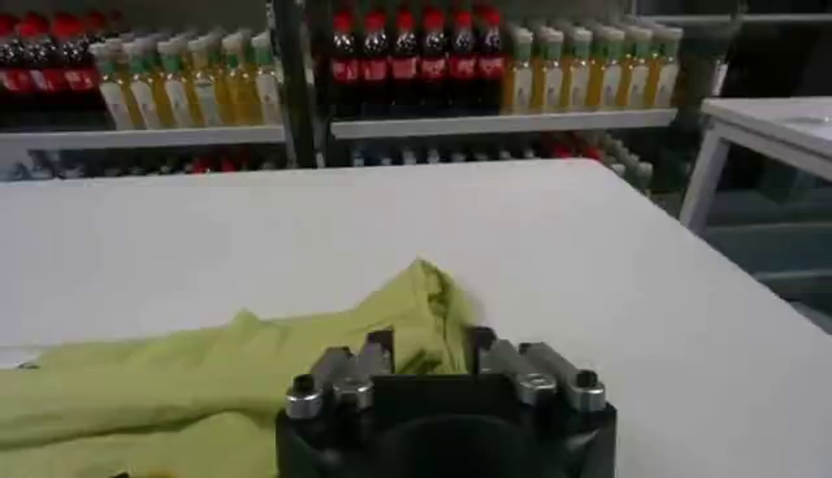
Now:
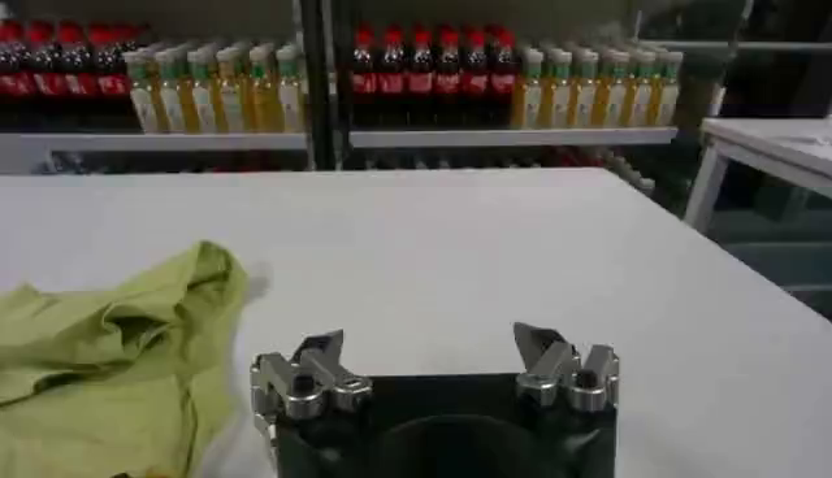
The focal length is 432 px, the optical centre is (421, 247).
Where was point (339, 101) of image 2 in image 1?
[318, 91]
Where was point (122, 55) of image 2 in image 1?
[89, 47]
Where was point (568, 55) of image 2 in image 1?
[560, 34]
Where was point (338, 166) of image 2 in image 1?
[320, 158]
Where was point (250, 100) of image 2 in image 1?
[226, 92]
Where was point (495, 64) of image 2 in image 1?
[483, 46]
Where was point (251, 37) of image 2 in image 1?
[224, 24]
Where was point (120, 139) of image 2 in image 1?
[96, 136]
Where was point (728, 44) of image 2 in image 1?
[731, 18]
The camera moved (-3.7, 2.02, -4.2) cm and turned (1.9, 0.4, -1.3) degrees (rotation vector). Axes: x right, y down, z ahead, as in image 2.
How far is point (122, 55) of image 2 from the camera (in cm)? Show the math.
In image 1: (89, 47)
Lens distortion: small
Without the rotation = (89, 47) rotated by (-1.9, -0.4, 1.3) degrees = (94, 56)
Shift in x = 94 - 122 = -28 px
Pixels from centre = 94 - 421 = -327 px
Depth = (focal length * move right - pixels from centre * move ahead) / shift = (432 * (-3.7) - (-327) * (-4.2)) / (-28) = (-1598.4 - 1373.4) / (-28) = -2971.8 / (-28) = 106.1 cm
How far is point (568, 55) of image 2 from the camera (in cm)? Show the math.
In image 1: (560, 34)
Lens distortion: small
Without the rotation = (560, 34) rotated by (-1.9, -0.4, 1.3) degrees = (559, 55)
Shift in x = 559 - 568 = -9 px, too small to triangulate
Estimated depth: about 108.4 cm
